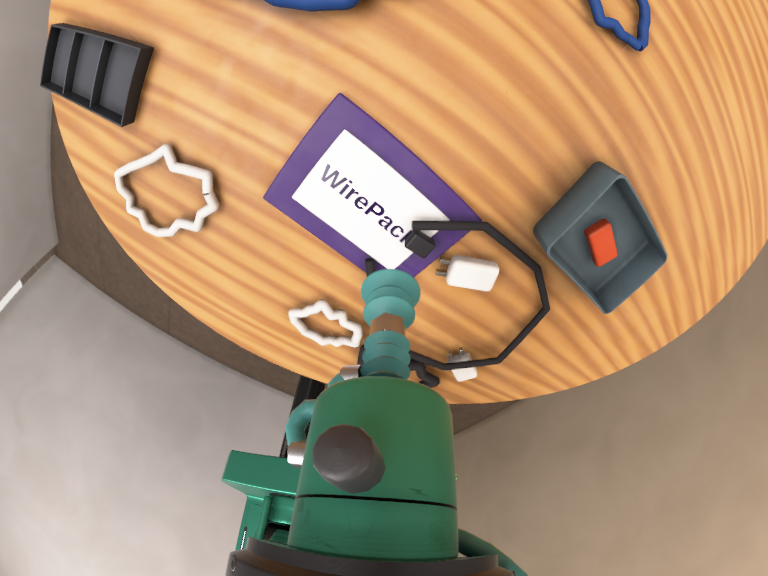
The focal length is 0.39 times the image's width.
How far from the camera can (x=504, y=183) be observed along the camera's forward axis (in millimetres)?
256

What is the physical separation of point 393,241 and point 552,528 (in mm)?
1834

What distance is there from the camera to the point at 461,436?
7.010 feet

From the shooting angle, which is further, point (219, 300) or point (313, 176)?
point (219, 300)

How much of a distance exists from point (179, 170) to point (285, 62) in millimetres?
153

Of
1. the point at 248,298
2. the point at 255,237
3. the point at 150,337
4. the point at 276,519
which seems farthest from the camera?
the point at 150,337

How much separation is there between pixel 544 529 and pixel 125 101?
2.15 m

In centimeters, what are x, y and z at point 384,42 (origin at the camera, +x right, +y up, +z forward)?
(0.0, 19.7, 18.4)

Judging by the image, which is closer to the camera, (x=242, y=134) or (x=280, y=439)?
(x=242, y=134)

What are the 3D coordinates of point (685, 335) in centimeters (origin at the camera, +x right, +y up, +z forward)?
(156.5, -24.7, 97.4)

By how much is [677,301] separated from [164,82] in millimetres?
758

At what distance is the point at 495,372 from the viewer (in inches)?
17.36

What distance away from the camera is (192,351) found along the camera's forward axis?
1688 millimetres

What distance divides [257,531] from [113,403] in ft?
4.73

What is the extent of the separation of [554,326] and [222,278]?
1.491ft

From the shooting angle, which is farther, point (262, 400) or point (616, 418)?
point (262, 400)

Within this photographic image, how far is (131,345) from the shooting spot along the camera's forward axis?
1415 millimetres

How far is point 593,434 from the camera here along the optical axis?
1.23m

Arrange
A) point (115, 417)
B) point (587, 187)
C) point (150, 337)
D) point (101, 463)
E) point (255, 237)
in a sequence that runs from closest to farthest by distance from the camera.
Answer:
point (587, 187) < point (255, 237) < point (101, 463) < point (115, 417) < point (150, 337)

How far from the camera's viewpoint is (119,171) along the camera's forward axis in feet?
0.78

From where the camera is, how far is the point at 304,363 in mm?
451

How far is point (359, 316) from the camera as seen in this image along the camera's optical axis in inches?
14.82

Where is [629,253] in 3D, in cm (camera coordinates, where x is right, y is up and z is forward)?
(30.6, 4.3, 28.3)
